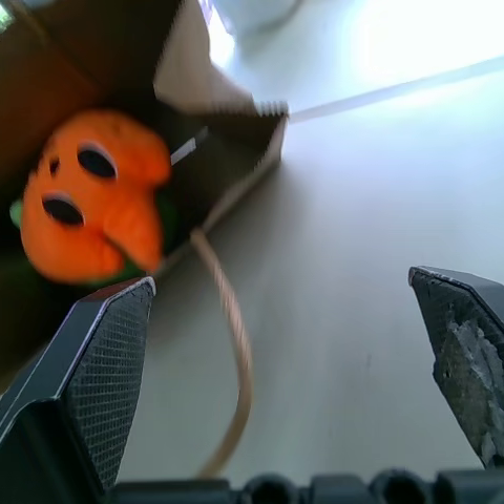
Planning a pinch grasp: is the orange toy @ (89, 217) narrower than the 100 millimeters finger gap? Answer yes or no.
yes

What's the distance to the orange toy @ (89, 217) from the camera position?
From the lens, the orange toy @ (89, 217) is about 201 millimeters away.

